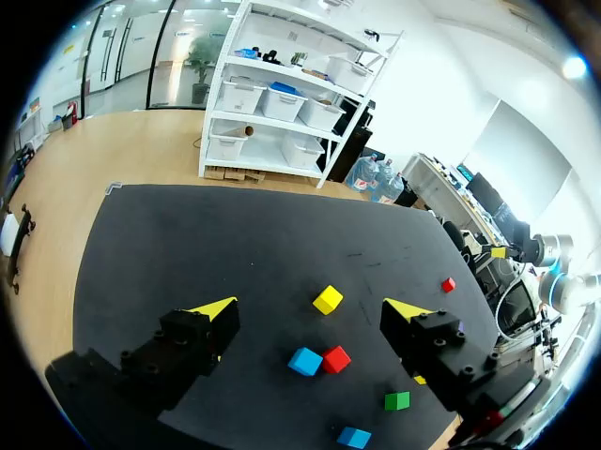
1. Is distance camera to the spot at <449, 166> smaller than 4 metres? True or false?
True
2. Work out how far the spot at <446, 134> is from the camera's viewpoint. Use metres. Leave out the unit.
2.17
3. So how much further back is the spot at <323, 90> than the spot at <261, 76>, then in metres? Leave out the unit.
0.26
4. The spot at <446, 134> from the spot at <449, 166>, distance in metres? Leave out the unit.
0.49
5. At what distance from the camera does the spot at <174, 283> appear in metres? Leave out the unit.
0.23
6. distance camera the spot at <365, 384>
Use metres. Leave out the unit.
0.23
7. How far away does the spot at <346, 184> sit from the point where this was shot in metres? Leave out the unit.
2.25
